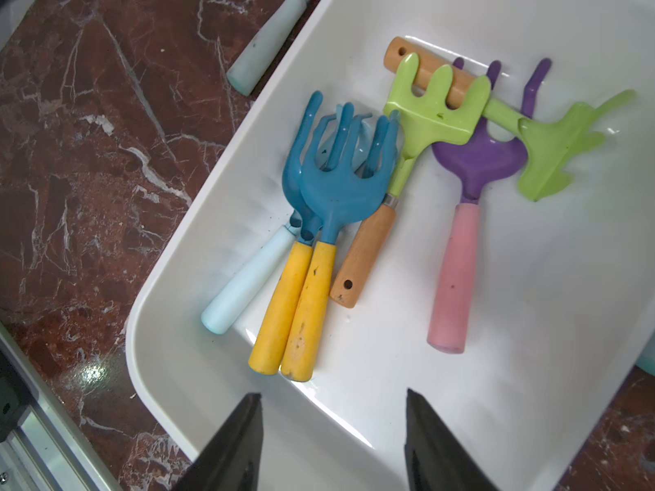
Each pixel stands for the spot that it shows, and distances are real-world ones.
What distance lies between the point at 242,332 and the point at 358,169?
166mm

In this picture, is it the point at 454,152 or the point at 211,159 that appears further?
the point at 211,159

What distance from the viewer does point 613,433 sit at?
0.183 meters

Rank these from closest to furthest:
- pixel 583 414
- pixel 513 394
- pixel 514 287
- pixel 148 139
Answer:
pixel 583 414 → pixel 513 394 → pixel 514 287 → pixel 148 139

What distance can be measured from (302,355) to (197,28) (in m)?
0.339

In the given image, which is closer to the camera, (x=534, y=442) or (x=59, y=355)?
(x=534, y=442)

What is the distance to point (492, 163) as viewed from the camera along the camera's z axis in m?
0.213

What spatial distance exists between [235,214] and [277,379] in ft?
0.436

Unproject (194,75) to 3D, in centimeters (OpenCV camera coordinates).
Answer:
(-14.2, -16.9, 29.8)

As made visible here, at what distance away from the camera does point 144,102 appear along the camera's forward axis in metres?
0.308

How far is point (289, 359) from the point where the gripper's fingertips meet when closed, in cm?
12.2

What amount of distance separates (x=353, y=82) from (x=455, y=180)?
0.390 ft

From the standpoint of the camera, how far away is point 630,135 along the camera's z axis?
0.628 ft

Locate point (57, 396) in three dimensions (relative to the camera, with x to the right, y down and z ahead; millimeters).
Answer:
(-273, 143, 282)

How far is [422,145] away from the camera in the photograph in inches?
8.74

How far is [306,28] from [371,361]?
0.233 metres

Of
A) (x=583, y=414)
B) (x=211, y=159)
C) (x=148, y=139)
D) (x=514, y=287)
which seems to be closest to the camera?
(x=583, y=414)

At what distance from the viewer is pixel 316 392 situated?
0.227m

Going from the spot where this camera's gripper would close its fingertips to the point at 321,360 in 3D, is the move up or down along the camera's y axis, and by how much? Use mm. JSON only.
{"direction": "down", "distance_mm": 38}

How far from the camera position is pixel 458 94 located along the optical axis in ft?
0.687

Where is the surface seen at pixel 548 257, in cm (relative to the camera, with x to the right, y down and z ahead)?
(16.3, 0.8, 20.1)

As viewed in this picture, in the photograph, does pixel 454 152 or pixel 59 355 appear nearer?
pixel 454 152

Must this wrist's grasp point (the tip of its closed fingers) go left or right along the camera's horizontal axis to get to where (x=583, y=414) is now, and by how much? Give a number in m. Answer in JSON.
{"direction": "right", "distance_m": 0.122}

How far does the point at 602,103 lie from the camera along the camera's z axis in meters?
0.194

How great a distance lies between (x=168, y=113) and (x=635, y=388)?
1.494 ft

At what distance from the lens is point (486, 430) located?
17.5 centimetres

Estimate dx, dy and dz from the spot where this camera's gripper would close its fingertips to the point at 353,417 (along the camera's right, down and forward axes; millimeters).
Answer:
(19, 76, 123)
